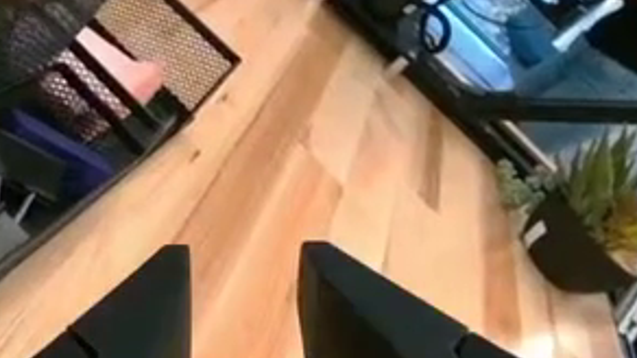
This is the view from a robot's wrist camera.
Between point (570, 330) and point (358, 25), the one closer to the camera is point (570, 330).
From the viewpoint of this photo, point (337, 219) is 45.4 centimetres away.
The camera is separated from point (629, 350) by 71.6 centimetres.
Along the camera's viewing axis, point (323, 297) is 9.3 centimetres out.
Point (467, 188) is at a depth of 66.9 centimetres.
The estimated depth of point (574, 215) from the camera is 65.0 centimetres.
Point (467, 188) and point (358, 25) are 20.2 centimetres apart.
